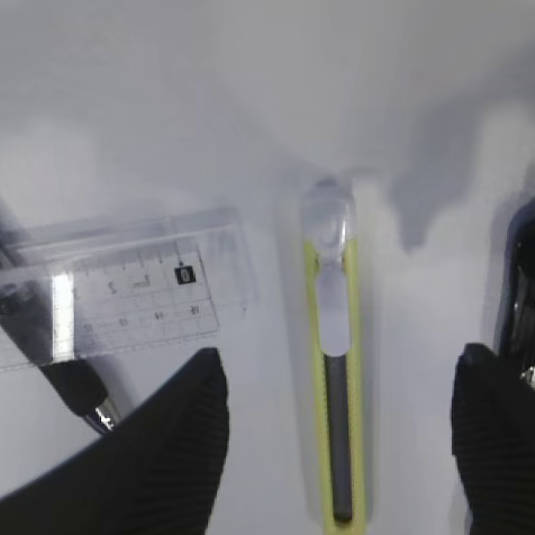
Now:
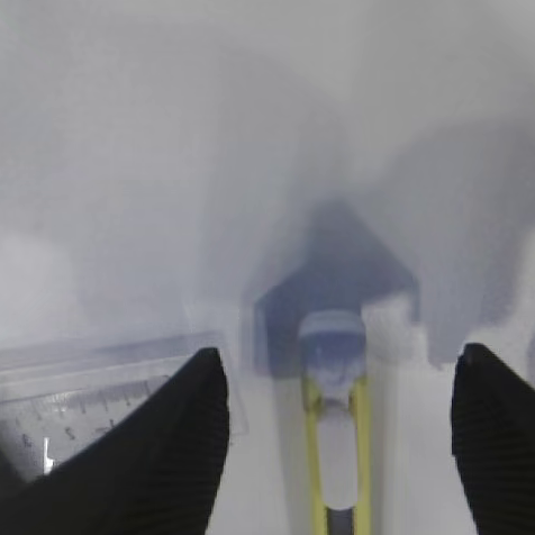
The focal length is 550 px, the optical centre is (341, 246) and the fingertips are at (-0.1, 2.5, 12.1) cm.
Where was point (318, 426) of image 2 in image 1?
[316, 282]
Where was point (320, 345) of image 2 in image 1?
[317, 213]
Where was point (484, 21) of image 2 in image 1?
out of view
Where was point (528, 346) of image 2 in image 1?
[491, 223]
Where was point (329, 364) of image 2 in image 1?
[324, 231]
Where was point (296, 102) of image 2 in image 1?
out of view
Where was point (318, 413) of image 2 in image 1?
[316, 270]
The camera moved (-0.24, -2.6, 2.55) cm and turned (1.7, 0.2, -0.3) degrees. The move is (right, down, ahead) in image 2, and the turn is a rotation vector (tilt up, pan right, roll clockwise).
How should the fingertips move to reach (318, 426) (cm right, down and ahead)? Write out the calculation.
In image 1: (316, 282)
Lens distortion: small
With the camera's turn undone = (316, 282) rotated by (-1.7, -0.2, 0.3) degrees = (314, 298)
Parallax in y = 298 - 426 = -128 px
Pixels from centre = 298 - 246 = 52 px
Depth = (focal length * move down - pixels from centre * move ahead) / parallax = (550 * (-2.6) - 52 * 2.55) / (-128) = (-1430 - 132.6) / (-128) = -1562.6 / (-128) = 12.2 cm
Right of the camera = (x - centre x) * depth / focal length = (318 - 341) * 12.2 / 550 = -0.5 cm
Down from the camera = (y - centre y) * depth / focal length = (426 - 246) * 12.2 / 550 = 4.0 cm
From the fingertips = (right, down, depth) - fingertips = (-0.5, 4.0, 12.2) - (-0.1, 2.5, 12.1) = (-0.4, 1.5, 0.1) cm
Would closing now pinch that exact spot? maybe
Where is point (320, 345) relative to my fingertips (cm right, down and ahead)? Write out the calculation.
In image 1: (317, 213)
Lens distortion: small
With the camera's turn undone = (317, 213) rotated by (-1.7, -0.2, 0.3) degrees = (315, 229)
Parallax in y = 229 - 345 = -116 px
Pixels from centre = 229 - 246 = -17 px
Depth = (focal length * move down - pixels from centre * move ahead) / parallax = (550 * (-2.6) - (-17) * 2.55) / (-116) = (-1430 - (-43.35)) / (-116) = -1386.65 / (-116) = 12.0 cm
Right of the camera = (x - centre x) * depth / focal length = (320 - 341) * 12.0 / 550 = -0.5 cm
Down from the camera = (y - centre y) * depth / focal length = (345 - 246) * 12.0 / 550 = 2.2 cm
From the fingertips = (right, down, depth) - fingertips = (-0.5, 2.2, 12.0) - (-0.1, 2.5, 12.1) = (-0.4, -0.3, -0.1) cm
Would closing now pinch that exact spot? yes
